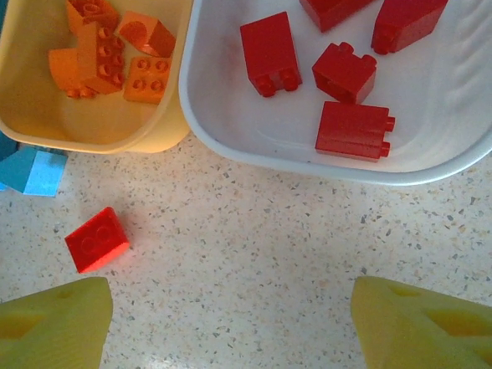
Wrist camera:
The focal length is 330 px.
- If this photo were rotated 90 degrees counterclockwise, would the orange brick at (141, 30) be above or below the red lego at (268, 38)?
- below
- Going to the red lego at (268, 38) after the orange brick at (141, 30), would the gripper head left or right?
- right
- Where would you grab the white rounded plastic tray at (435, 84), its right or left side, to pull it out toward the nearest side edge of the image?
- right
